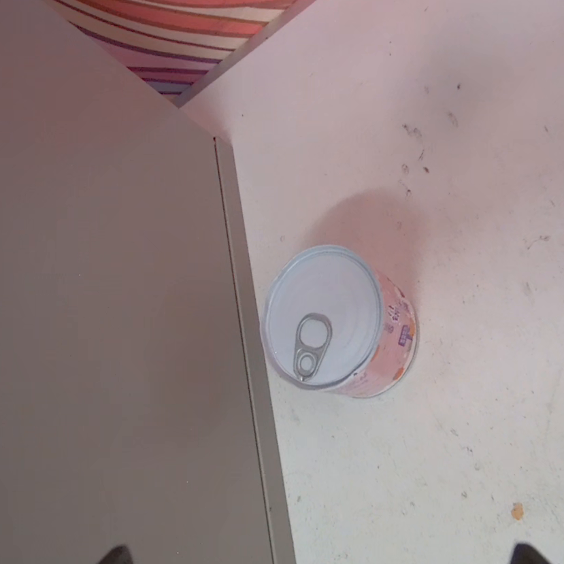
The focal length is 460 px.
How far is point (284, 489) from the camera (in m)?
0.305
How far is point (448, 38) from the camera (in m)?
0.310
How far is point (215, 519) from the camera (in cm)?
25.5
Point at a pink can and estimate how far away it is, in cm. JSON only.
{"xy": [340, 320], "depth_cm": 24.2}
